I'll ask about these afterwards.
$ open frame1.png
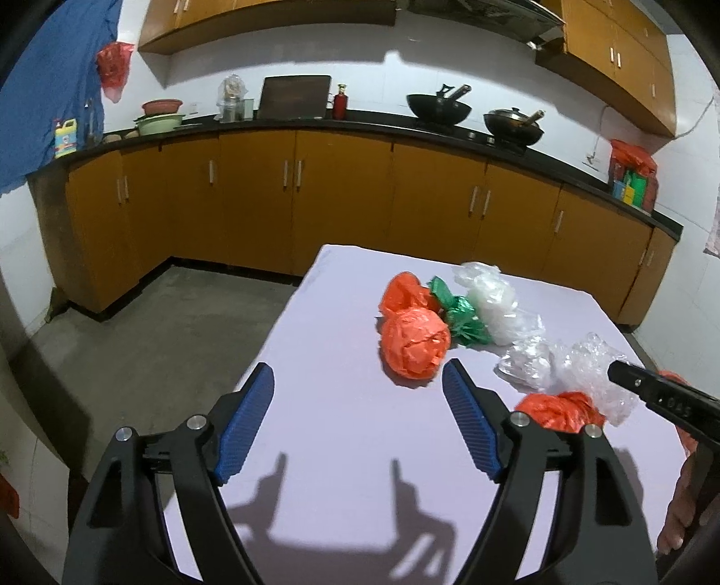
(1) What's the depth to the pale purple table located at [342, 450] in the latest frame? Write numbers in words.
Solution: Nineteen centimetres
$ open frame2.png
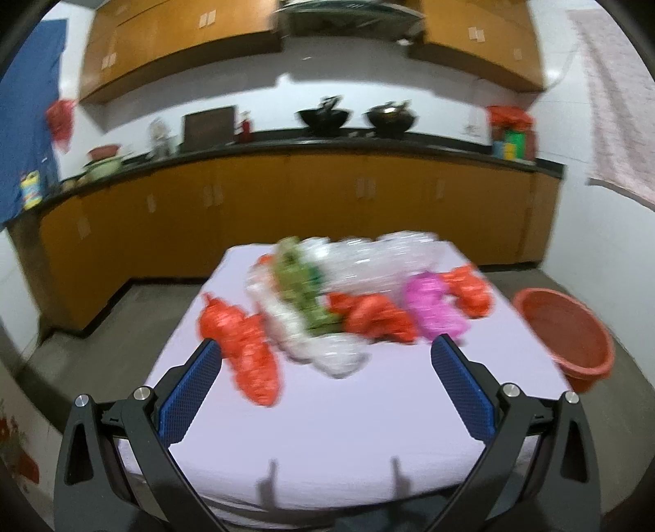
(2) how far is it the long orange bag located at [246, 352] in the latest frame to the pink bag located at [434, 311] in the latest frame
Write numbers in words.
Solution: Twenty-five centimetres
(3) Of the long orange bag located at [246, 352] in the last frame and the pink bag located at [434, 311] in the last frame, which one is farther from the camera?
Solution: The pink bag
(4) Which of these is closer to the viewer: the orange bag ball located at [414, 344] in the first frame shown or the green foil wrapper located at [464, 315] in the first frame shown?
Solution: The orange bag ball
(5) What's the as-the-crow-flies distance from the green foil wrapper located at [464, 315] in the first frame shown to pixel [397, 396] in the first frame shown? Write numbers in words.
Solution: Eleven centimetres
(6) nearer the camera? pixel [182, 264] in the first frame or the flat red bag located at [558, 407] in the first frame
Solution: The flat red bag located at [558, 407] in the first frame
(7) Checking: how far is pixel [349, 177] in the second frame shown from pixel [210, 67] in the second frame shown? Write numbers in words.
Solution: One hundred thirty-nine centimetres
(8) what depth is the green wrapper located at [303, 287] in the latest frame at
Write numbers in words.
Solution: Thirty-one centimetres
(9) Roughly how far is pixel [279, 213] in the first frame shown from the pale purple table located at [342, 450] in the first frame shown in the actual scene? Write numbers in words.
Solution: One hundred eleven centimetres
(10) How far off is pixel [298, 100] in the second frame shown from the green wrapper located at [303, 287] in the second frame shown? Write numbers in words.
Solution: One hundred sixty-two centimetres
